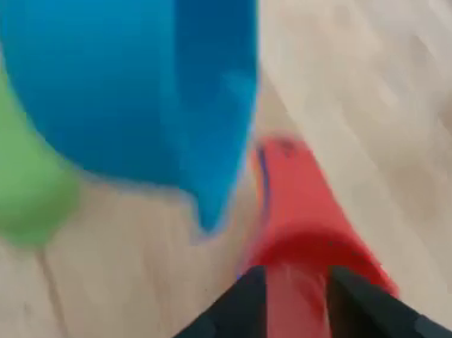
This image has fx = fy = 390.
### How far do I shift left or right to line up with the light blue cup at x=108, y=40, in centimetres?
3 centimetres left

